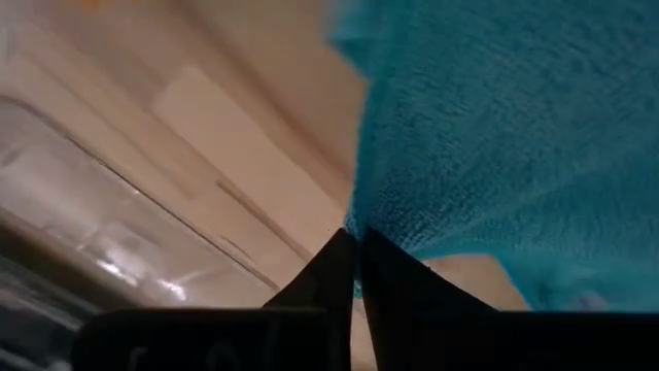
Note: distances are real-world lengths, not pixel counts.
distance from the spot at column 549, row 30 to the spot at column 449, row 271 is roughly 5.4in
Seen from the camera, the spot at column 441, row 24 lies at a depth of 4.3in.
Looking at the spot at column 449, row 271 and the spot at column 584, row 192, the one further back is the spot at column 449, row 271.
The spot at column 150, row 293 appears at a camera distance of 12.3in.
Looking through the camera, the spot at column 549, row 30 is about 4.1in away.
